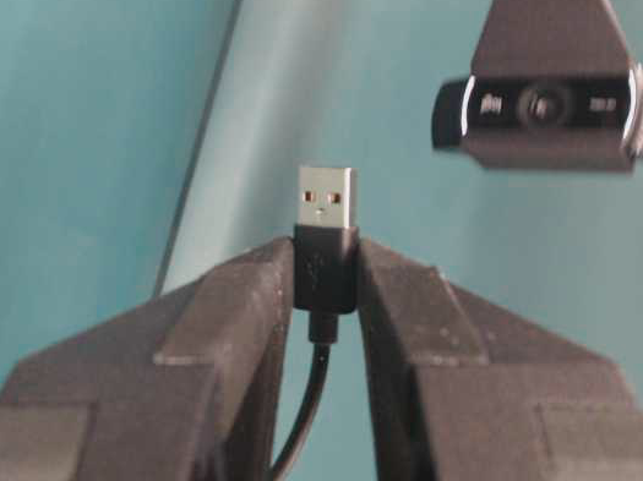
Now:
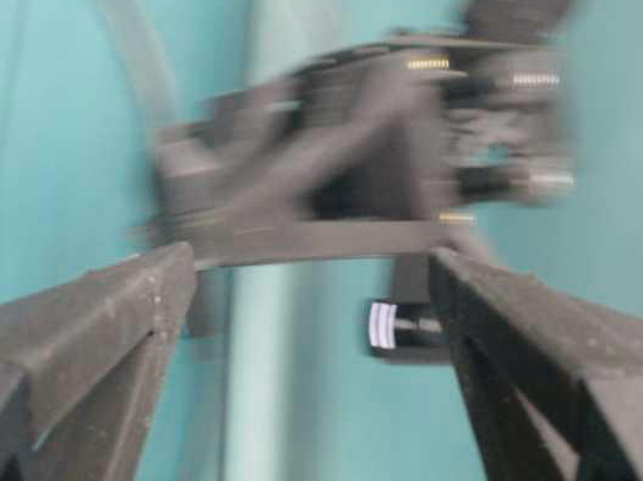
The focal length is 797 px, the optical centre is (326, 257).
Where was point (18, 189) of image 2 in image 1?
out of view
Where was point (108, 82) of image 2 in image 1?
out of view
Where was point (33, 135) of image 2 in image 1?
out of view
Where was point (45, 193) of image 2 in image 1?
out of view
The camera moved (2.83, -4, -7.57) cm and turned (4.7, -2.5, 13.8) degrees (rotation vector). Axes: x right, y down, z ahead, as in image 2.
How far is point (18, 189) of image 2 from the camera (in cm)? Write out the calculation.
Match in image 1: out of view, so can't triangulate
Depth ≈ 37.8 cm
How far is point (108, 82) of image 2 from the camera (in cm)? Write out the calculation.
Match in image 1: out of view, so can't triangulate
Depth ≈ 42.2 cm
